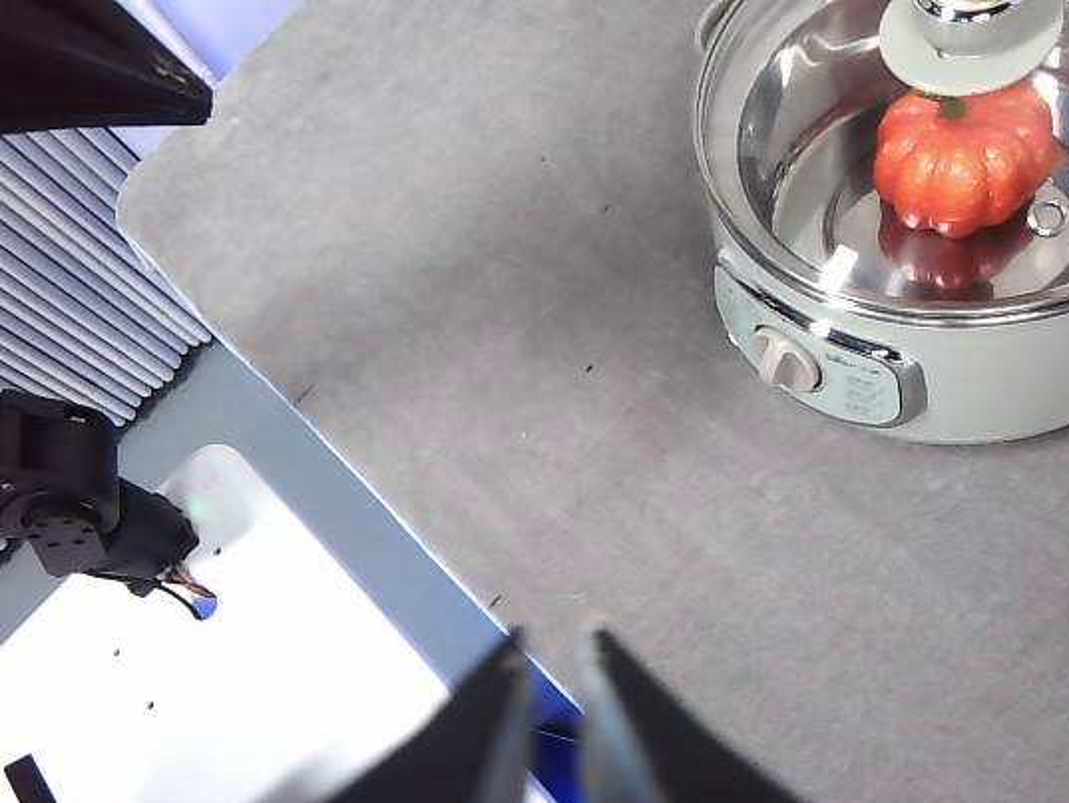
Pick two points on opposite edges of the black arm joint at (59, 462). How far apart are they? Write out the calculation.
Real span ≈ 8.8 cm
Endpoints: (41, 562), (70, 405)
Span in pixels = √((70 − 41)² + (562 − 405)²) = 160 px
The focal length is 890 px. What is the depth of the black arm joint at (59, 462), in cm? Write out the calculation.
Depth = focal length × real span ÷ span in pixels = 890 × 8.8 ÷ 160 = 49.0 cm
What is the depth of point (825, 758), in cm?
44.0
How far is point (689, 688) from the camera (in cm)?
47.4
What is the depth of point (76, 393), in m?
1.59
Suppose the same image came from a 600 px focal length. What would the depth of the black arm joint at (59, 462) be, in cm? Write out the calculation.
Depth = focal length × real span ÷ span in pixels = 600 × 8.8 ÷ 160 = 33.0 cm
